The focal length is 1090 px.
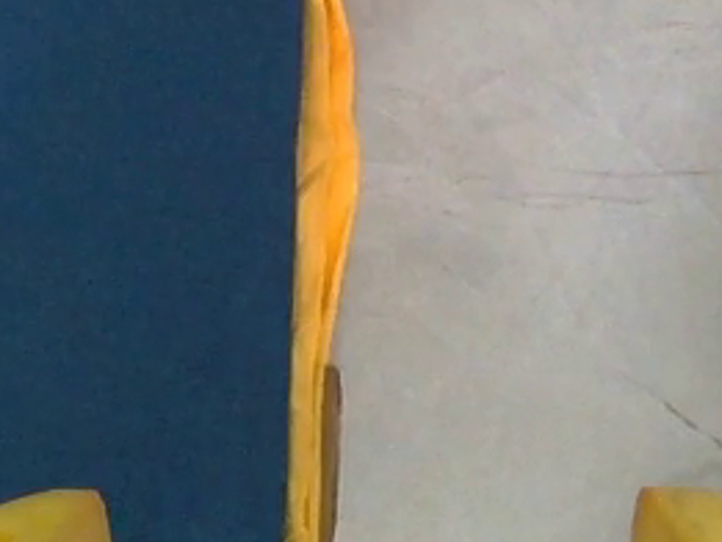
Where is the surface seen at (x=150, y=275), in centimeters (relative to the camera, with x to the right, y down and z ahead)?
(-4.0, 0.0, 20.9)

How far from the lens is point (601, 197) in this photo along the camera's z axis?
260mm

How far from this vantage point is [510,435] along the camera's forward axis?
258 millimetres

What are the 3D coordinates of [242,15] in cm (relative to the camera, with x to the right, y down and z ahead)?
(-2.3, -5.0, 20.8)

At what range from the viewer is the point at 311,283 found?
0.706 ft

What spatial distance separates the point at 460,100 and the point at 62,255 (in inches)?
3.95

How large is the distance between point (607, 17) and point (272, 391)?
0.12 meters

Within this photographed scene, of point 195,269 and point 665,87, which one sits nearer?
point 195,269

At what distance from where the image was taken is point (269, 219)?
0.700 feet

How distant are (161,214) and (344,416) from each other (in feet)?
0.23

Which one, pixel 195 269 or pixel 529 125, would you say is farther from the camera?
pixel 529 125

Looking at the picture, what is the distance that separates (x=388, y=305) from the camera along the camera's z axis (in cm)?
25.3

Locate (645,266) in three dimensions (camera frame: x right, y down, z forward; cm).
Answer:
(6.8, -0.1, 26.2)

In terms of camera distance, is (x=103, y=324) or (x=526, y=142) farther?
(x=526, y=142)

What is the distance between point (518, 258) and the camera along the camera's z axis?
0.844 ft

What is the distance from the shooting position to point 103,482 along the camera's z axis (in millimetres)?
206

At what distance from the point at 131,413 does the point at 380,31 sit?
10.4 centimetres

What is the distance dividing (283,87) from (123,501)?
0.08m

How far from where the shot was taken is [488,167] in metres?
0.26

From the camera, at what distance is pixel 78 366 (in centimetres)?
20.7

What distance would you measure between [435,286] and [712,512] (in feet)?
0.56
